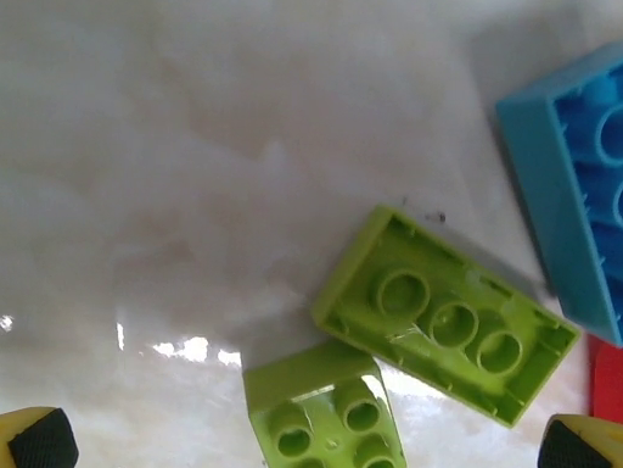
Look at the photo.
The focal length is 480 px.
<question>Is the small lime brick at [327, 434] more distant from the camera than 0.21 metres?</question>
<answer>No.</answer>
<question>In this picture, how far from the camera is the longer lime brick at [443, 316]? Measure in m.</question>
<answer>0.121 metres.</answer>
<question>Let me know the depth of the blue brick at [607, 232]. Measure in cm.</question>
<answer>11.6 centimetres.</answer>
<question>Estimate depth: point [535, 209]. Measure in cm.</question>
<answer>11.9 centimetres.</answer>
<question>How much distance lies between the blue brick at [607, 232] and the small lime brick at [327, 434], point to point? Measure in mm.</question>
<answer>83 millimetres.</answer>
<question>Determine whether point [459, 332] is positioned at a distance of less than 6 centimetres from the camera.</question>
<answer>No.</answer>
